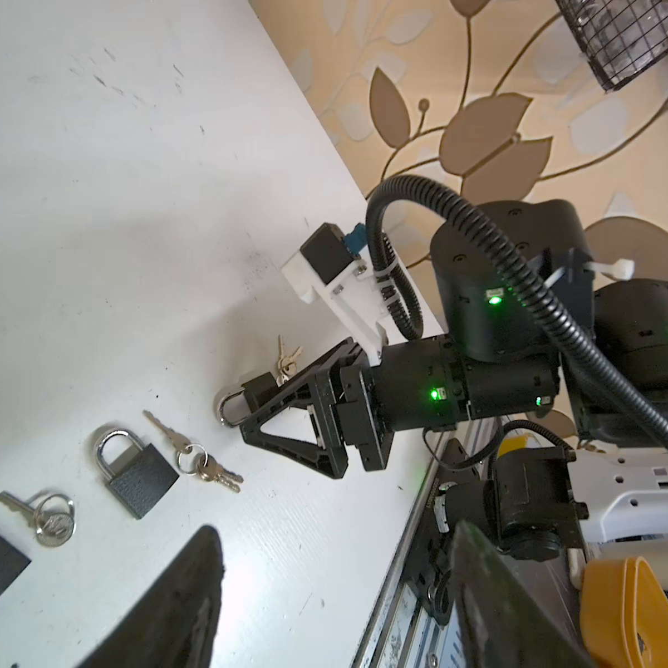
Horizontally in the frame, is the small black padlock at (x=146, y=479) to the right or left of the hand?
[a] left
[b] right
a
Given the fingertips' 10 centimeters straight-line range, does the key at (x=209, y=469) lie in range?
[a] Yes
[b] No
b
